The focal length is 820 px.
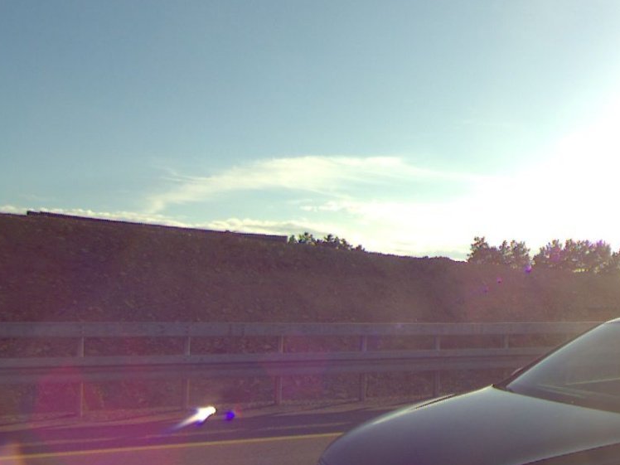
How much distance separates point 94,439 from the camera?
8662 millimetres

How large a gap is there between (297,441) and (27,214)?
1371cm

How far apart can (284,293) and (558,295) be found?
26.9ft

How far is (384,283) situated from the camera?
836 inches

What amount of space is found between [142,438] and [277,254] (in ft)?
40.4

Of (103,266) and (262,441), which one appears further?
(103,266)

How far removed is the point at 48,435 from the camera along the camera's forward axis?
900cm

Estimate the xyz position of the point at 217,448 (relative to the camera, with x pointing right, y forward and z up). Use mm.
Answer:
(-867, 7918, -1994)

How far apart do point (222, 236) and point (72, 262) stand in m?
3.77

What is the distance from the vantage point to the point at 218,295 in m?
18.9

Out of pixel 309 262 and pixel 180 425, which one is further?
pixel 309 262

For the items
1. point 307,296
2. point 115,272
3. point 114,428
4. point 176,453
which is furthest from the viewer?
point 307,296

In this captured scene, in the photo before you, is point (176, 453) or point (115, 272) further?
point (115, 272)

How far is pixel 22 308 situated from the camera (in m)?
16.8

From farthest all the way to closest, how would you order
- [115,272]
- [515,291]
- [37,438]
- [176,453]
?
[515,291] → [115,272] → [37,438] → [176,453]

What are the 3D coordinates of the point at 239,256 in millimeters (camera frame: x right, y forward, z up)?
(-1656, 20403, -583)

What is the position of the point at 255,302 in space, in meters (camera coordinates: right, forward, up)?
(-1.19, 19.06, -1.56)

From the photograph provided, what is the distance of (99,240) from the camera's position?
19484 mm

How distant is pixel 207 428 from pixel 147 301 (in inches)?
358

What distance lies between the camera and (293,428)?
925cm

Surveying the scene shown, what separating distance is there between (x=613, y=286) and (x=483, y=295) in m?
5.39

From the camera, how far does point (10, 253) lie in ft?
60.4

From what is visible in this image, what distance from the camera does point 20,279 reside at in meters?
17.6
